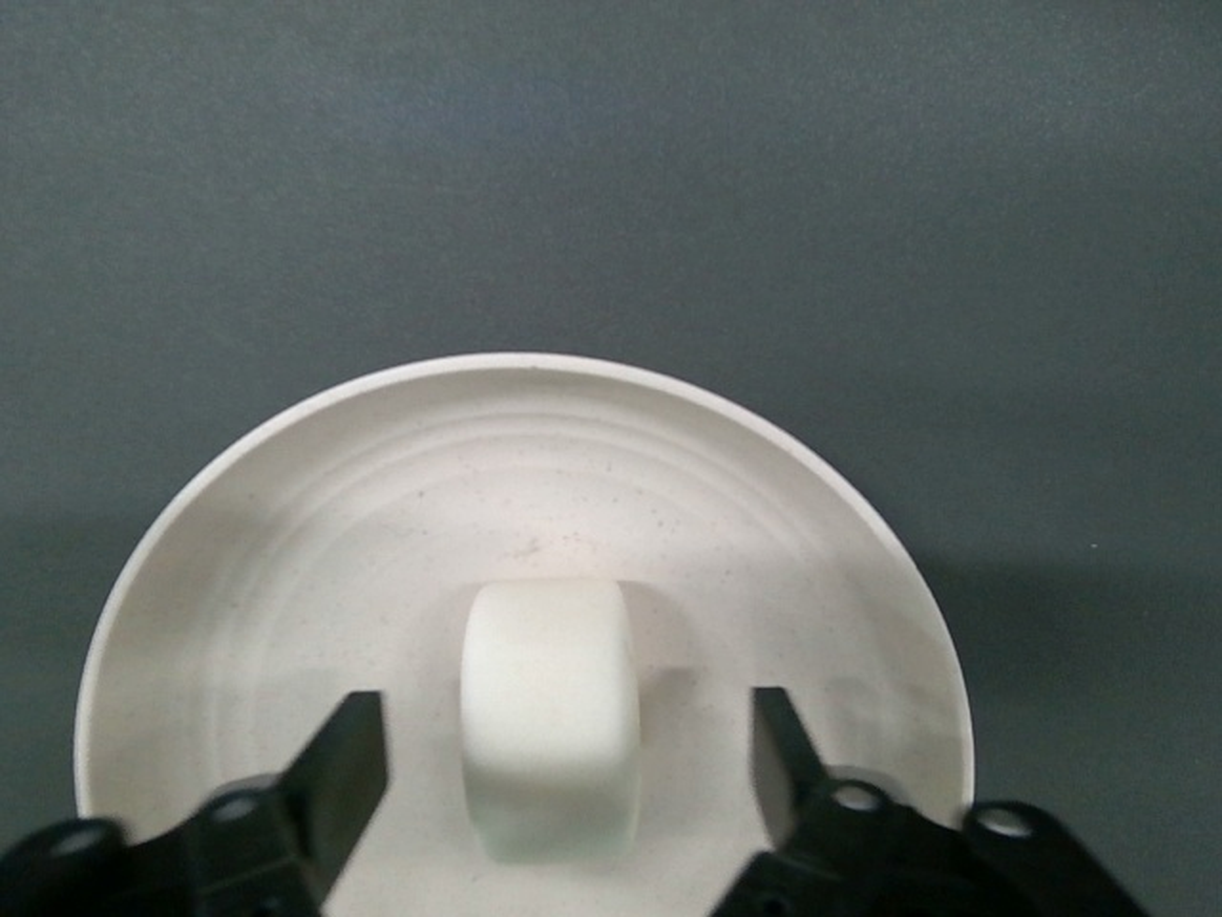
The length of the small off-white oblong bun @ (550, 717) is what?
(a) 0.058 meters (b) 0.009 meters (c) 0.016 meters (d) 0.031 meters
a

Is the small off-white oblong bun @ (550, 717)'s width bigger than 0.083 meters?
(a) Yes (b) No
b

Tell me how far into the scene the small off-white oblong bun @ (550, 717) sits, measured from the camera.
(a) 0.303 meters (b) 0.145 meters
b

